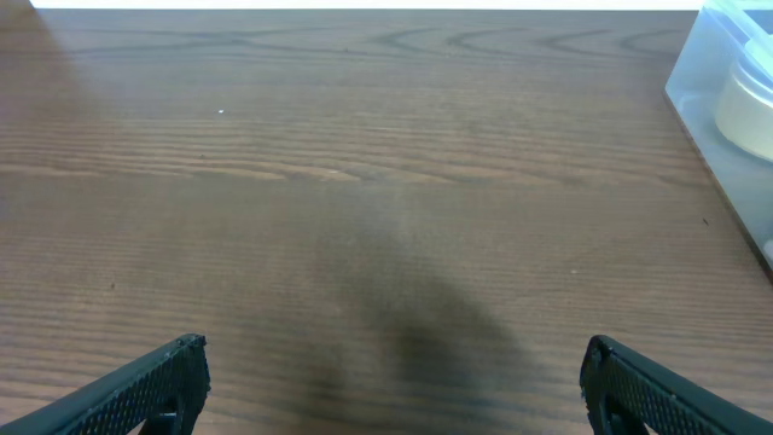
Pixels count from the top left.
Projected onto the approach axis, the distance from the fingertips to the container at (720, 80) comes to 27.5 cm.
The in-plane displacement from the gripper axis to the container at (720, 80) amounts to 28.0 cm right and 3.3 cm up.
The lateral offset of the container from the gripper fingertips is 28.0 cm right.
